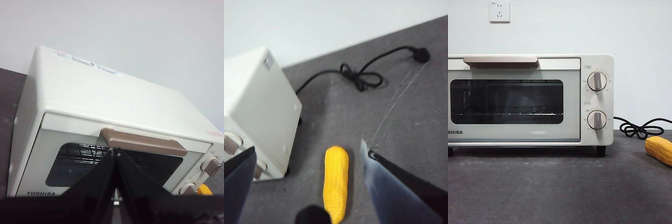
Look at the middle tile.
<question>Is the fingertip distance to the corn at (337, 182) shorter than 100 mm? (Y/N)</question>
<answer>N</answer>
